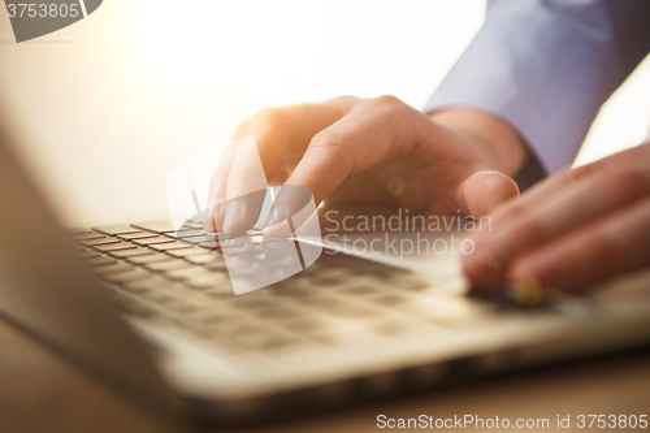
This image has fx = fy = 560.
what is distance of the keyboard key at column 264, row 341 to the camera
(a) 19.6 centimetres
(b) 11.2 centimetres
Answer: a
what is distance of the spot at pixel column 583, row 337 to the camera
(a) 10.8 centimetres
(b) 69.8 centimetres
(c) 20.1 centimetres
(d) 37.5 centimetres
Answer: c
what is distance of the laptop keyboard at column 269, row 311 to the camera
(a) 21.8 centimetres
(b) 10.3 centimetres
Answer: a
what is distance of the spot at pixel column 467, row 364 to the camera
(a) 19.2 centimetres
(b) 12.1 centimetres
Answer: a
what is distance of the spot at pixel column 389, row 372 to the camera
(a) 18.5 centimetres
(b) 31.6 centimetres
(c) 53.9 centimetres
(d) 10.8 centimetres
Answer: a
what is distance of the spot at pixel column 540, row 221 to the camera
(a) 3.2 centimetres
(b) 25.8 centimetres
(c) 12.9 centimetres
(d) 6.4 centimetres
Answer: b
